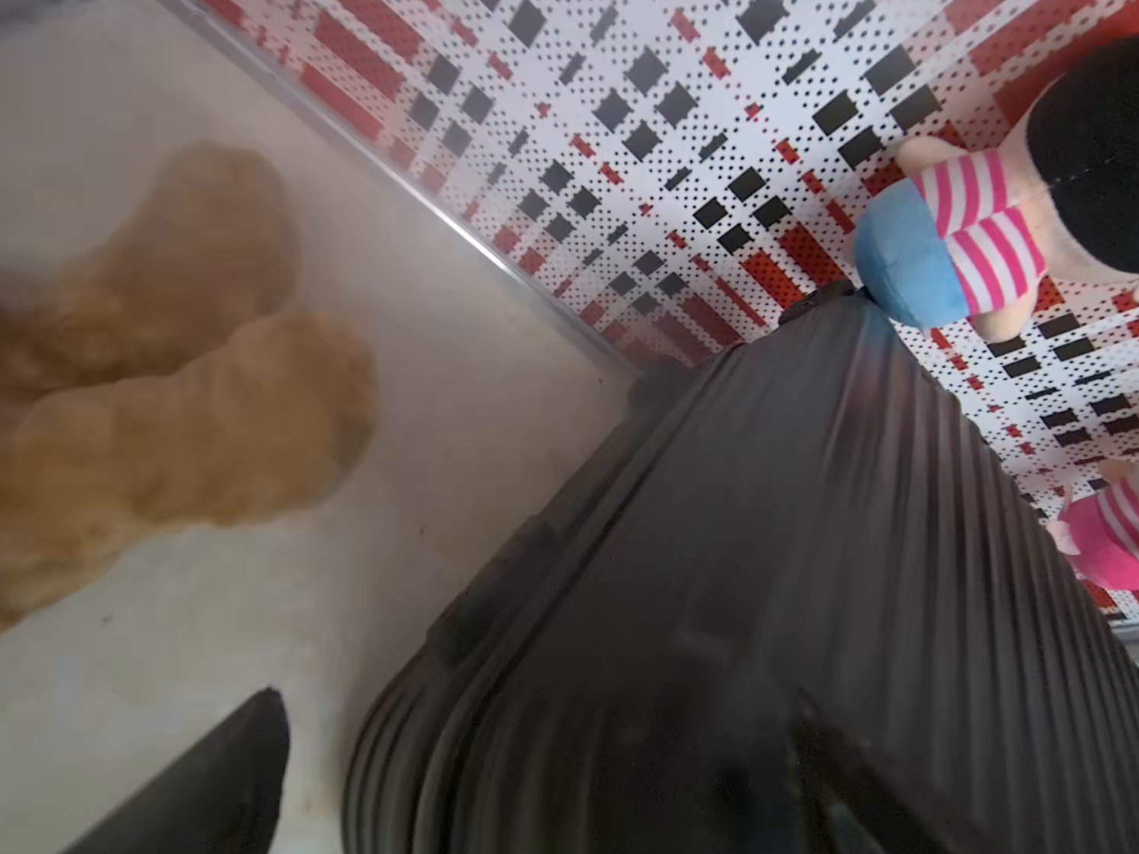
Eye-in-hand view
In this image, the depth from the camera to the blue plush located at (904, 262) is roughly 12 in.
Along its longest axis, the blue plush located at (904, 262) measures 3 in.
